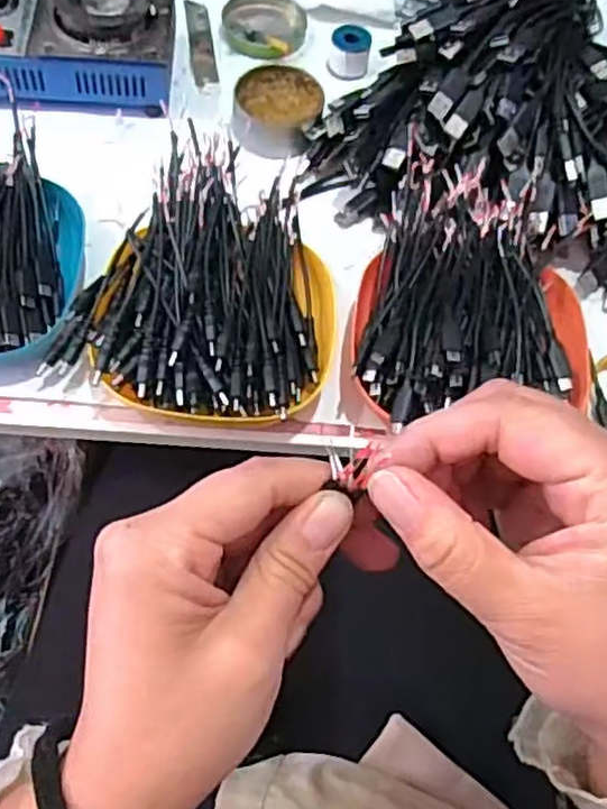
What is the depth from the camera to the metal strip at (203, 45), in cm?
59.3
